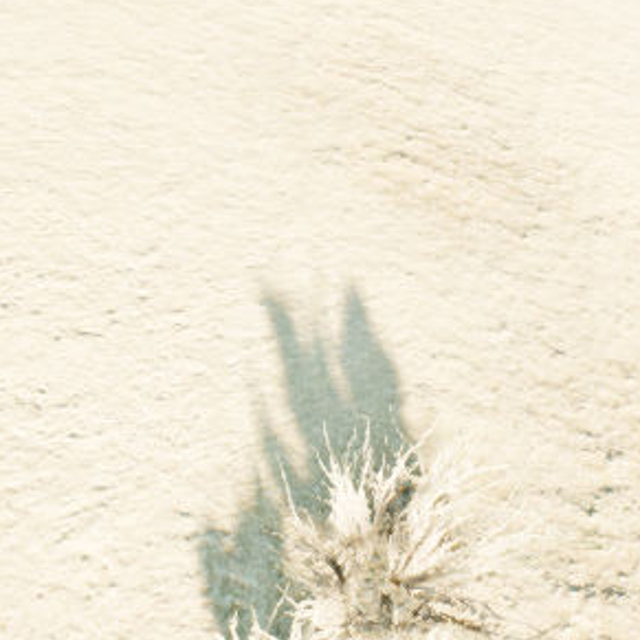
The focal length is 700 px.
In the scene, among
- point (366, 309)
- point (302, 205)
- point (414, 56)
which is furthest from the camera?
point (414, 56)

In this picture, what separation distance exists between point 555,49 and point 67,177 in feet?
30.7

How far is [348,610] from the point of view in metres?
4.76

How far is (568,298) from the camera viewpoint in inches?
322

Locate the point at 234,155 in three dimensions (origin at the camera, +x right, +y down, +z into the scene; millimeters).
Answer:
(-966, -1840, 8090)

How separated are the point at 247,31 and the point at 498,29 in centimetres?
497

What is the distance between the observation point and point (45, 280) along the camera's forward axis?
618cm

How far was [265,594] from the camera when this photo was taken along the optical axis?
194 inches

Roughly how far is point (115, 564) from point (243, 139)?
17.1ft

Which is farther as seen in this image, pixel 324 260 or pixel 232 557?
pixel 324 260

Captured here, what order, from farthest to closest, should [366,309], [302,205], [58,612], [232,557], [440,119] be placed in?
1. [440,119]
2. [302,205]
3. [366,309]
4. [232,557]
5. [58,612]

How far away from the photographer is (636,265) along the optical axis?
29.7 feet

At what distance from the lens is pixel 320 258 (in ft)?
24.2

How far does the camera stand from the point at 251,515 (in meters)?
5.29

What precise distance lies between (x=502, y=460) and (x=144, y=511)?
321 centimetres

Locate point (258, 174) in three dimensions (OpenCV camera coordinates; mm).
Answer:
(-685, -1599, 7987)

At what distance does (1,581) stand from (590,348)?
614cm

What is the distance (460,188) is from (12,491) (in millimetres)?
6365

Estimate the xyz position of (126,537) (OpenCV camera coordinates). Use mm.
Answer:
(-1366, 1550, 4912)

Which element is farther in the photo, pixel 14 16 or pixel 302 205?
pixel 14 16

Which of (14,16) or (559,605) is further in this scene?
(14,16)

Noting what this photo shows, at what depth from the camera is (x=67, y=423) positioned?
5.36 meters

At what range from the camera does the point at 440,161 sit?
927 centimetres
